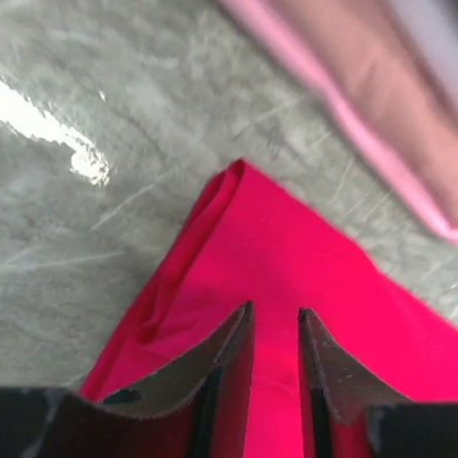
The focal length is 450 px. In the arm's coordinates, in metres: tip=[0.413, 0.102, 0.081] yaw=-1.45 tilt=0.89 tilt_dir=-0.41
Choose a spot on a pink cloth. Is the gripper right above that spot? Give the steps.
Pink cloth: pixel (247, 6)
Spot straight below the gripper: (205, 283)
Offset right in the image ≈ 0.010 m
Offset up in the image ≈ 0.114 m
Image right, in the arm's axes = (cos(yaw), sin(yaw)) = (cos(-1.45), sin(-1.45)) = (0.121, -0.993)
Image up, in the arm's axes = (-sin(yaw), cos(yaw)) = (0.993, 0.121)
Move = offset right * image right + offset up * image up = 0.010 * (0.121, -0.993) + 0.114 * (0.993, 0.121) = (0.114, 0.004) m
Target = tip + move = (0.413, 0.102) + (0.114, 0.004) = (0.527, 0.106) m
Length of the move = sqrt(0.114^2 + 0.004^2) = 0.114 m
Lined up (within 0.02 m)? 0.114 >= 0.02, so no
